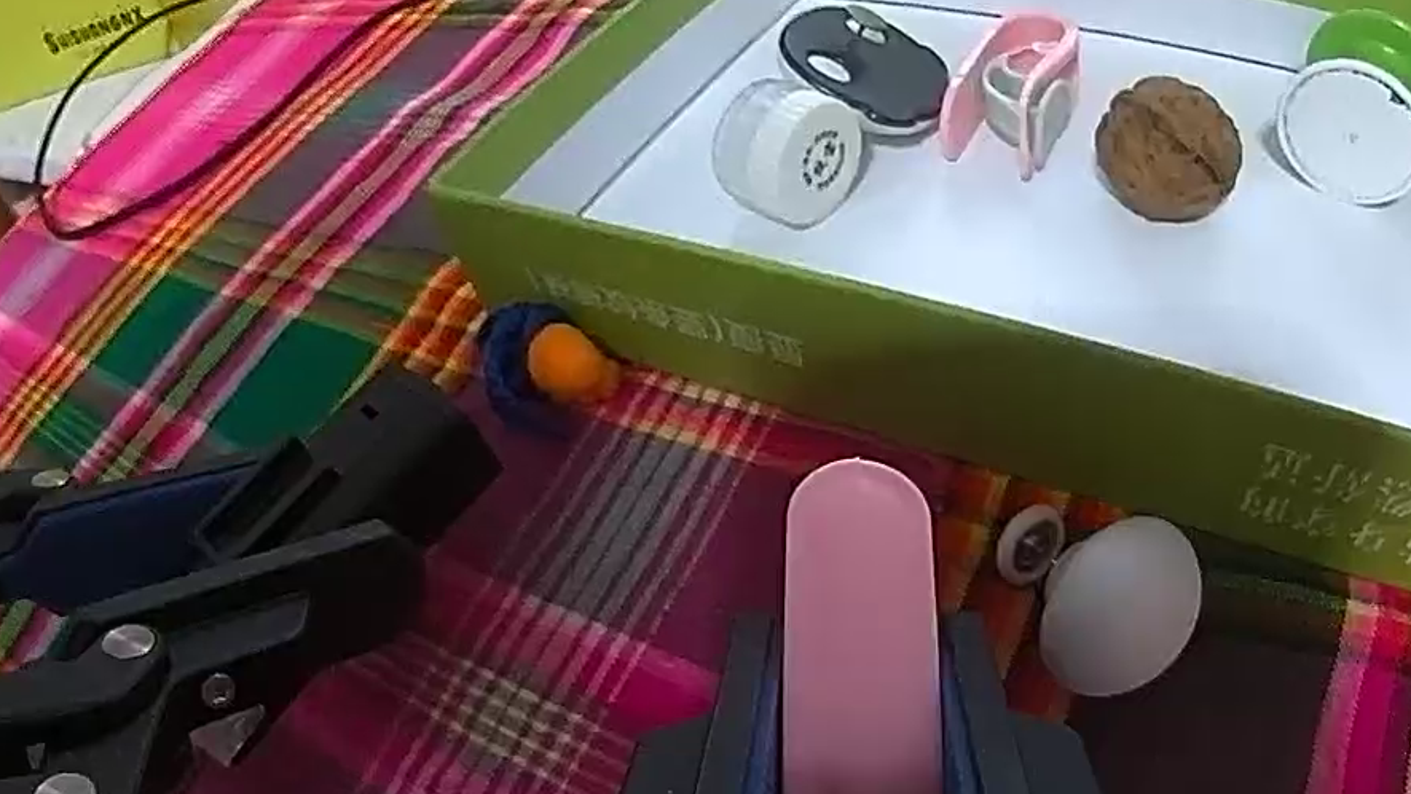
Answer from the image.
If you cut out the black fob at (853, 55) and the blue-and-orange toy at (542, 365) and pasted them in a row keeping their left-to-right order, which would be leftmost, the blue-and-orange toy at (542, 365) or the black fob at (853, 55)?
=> The blue-and-orange toy
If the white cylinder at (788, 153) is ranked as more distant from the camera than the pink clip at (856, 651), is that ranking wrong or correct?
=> Correct
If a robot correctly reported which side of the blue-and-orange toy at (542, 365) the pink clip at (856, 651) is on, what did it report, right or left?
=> Right
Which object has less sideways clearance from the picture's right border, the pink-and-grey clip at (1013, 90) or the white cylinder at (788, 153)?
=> The pink-and-grey clip
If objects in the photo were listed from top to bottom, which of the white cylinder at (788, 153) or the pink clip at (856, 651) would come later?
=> The pink clip
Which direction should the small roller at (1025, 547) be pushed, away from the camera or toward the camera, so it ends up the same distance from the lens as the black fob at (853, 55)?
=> Away from the camera
